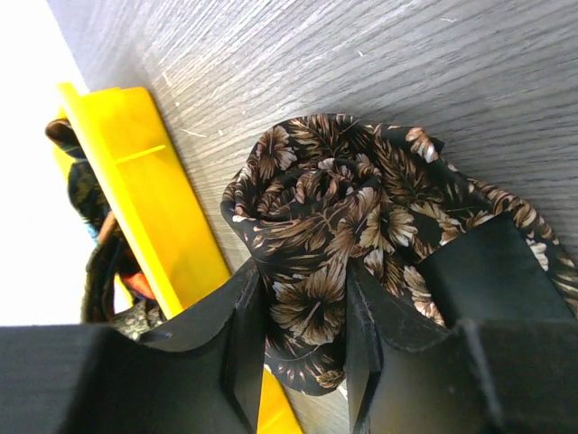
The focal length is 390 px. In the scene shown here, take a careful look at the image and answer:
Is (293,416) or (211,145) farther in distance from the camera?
(293,416)

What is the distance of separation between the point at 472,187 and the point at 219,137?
0.567 ft

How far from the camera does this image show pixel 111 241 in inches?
13.29

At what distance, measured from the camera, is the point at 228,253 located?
321 mm

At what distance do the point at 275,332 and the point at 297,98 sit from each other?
0.101m

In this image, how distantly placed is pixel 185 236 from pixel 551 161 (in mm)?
262

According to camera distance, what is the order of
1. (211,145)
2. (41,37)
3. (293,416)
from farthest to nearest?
(41,37) → (293,416) → (211,145)

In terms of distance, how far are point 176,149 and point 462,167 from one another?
244 mm

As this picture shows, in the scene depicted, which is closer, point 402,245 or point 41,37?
point 402,245

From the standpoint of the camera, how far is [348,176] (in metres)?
0.134

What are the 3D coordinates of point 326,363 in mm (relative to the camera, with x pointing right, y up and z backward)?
(12, -48, -126)

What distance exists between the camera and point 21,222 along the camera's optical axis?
1.608ft

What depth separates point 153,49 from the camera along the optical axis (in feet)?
0.896

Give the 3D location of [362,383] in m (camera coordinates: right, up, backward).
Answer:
(0.018, -0.041, -0.095)

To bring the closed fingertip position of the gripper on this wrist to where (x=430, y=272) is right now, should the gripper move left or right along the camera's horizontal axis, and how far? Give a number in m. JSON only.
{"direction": "right", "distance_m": 0.043}

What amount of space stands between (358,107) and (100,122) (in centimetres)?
20.6

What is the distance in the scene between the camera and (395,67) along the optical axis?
127mm

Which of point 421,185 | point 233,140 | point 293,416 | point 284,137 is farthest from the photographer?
point 293,416

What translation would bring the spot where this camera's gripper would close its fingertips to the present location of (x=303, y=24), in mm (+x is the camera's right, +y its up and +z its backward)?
(0, 94, -3)

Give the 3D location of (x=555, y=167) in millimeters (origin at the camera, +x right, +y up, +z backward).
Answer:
(71, 13, -100)

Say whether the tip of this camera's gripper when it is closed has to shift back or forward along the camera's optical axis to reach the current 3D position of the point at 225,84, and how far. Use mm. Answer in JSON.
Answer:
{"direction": "forward", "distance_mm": 68}

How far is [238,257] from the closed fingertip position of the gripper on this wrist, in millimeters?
166

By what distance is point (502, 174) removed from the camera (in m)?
0.112

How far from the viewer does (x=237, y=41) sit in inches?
7.51

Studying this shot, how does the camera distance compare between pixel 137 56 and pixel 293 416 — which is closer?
pixel 137 56

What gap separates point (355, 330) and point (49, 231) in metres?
0.514

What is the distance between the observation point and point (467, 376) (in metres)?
0.037
